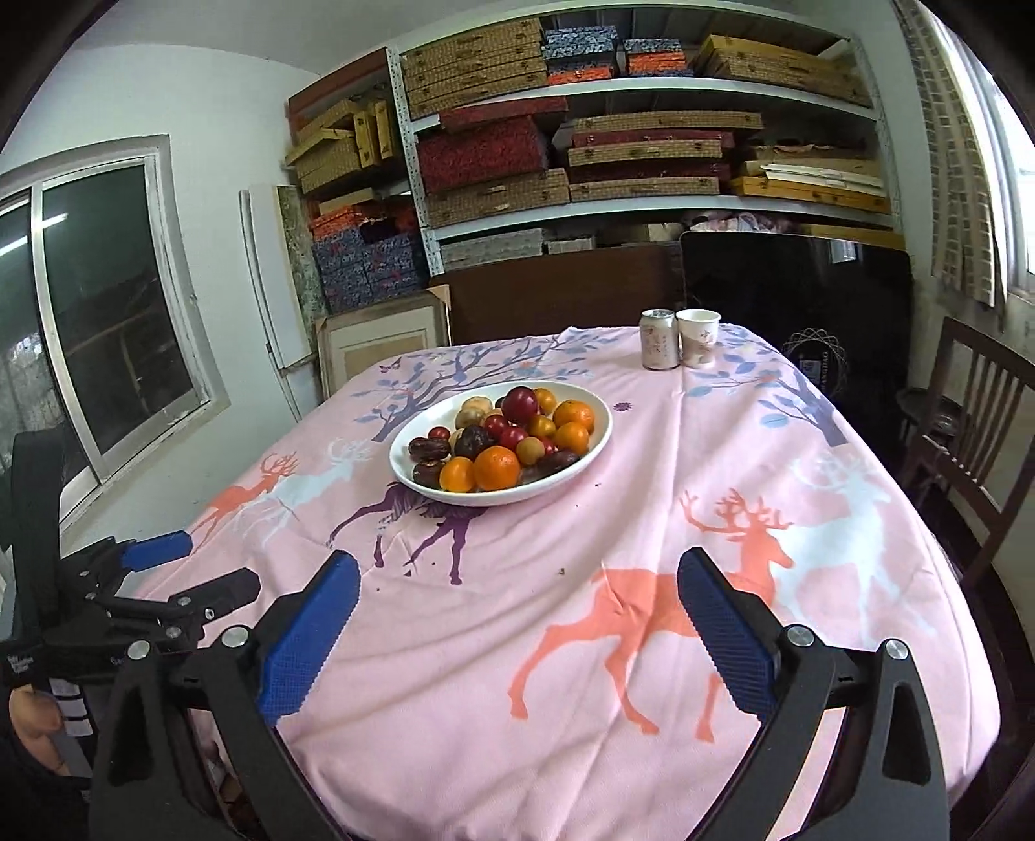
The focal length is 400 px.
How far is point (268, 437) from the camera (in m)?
1.42
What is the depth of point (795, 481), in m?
0.32
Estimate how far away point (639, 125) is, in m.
1.06
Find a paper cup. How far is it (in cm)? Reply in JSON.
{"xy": [698, 325], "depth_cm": 55.5}
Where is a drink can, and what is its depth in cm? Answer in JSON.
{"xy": [659, 334], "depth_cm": 59.0}
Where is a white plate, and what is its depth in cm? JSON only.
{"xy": [444, 413], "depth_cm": 54.3}
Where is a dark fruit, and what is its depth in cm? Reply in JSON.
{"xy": [519, 407], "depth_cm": 42.3}
